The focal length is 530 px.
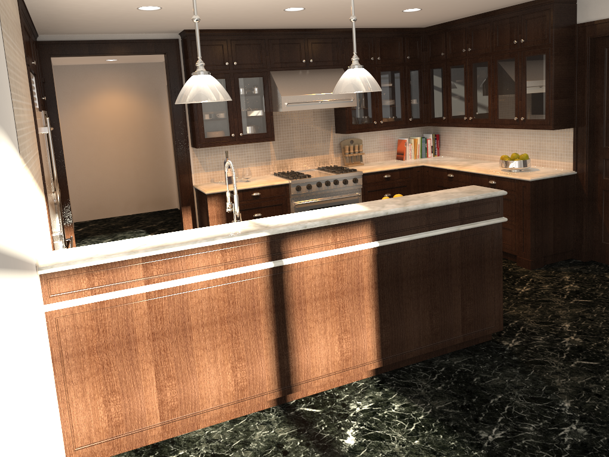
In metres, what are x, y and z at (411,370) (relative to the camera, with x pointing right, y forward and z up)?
(0.70, 3.54, -0.92)

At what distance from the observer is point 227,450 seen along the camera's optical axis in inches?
113

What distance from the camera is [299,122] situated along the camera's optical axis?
21.0 feet

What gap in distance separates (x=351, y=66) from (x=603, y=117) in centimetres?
308

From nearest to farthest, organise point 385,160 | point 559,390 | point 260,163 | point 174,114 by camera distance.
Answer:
point 559,390
point 174,114
point 260,163
point 385,160

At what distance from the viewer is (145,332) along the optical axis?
2.77 m

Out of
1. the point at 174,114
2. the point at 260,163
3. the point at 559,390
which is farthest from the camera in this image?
the point at 260,163

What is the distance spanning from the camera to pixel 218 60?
557 centimetres

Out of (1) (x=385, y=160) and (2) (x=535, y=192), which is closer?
(2) (x=535, y=192)

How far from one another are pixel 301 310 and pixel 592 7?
159 inches

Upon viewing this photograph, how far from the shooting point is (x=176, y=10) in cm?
426

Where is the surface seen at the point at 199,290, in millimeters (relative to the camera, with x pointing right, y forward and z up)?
(-556, 2840, -326)

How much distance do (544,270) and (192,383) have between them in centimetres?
370

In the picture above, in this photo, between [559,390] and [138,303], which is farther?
[559,390]

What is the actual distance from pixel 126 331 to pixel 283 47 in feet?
13.4

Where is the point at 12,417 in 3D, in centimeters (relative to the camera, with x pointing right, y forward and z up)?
(-74, 139, -48)

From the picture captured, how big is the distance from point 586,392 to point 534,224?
7.46ft

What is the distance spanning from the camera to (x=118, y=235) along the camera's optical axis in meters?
7.80

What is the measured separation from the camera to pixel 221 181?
6081 mm

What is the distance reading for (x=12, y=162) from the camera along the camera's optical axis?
6.58 feet

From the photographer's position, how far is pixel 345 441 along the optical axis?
9.48 feet

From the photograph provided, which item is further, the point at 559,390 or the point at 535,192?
the point at 535,192

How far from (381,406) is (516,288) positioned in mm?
2207
